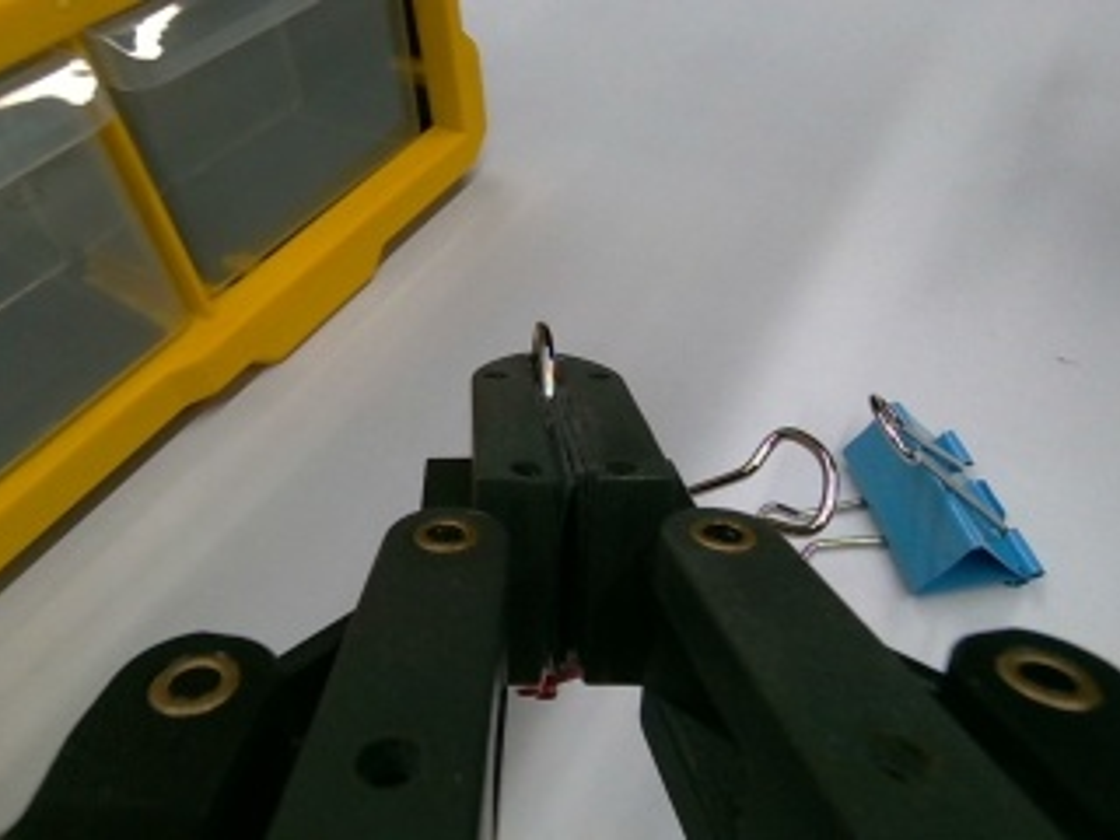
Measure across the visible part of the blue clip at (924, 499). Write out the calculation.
Actual size ≈ 4.3 cm
Edge pixels: (873, 421), (979, 582)
Size in the image = √((979 - 873)² + (582 - 421)²) = 193 px
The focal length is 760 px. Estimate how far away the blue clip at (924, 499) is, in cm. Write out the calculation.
Depth = focal length · actual size / size in the image = 760 · 4.3 / 193 = 16.9 cm
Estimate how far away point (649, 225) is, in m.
0.276
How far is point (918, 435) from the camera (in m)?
0.180
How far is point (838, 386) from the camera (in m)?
0.216
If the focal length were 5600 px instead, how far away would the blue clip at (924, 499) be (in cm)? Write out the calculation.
Depth = focal length · actual size / size in the image = 5600 · 4.3 / 193 = 124.8 cm
